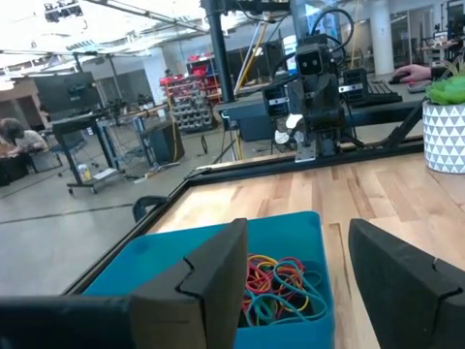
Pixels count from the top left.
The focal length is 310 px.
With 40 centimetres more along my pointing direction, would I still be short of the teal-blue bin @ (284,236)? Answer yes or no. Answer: no
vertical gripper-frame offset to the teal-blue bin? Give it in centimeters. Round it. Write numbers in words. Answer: fifteen centimetres down
